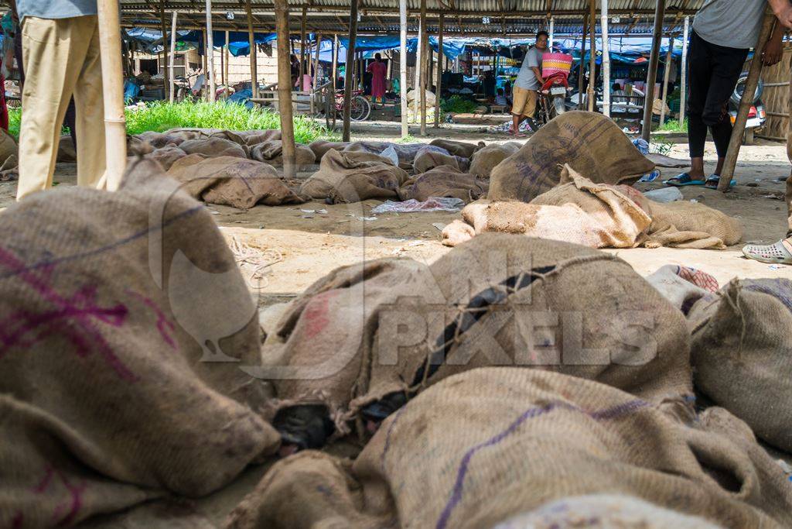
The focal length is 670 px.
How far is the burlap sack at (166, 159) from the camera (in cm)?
555.5
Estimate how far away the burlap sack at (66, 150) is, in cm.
696.5
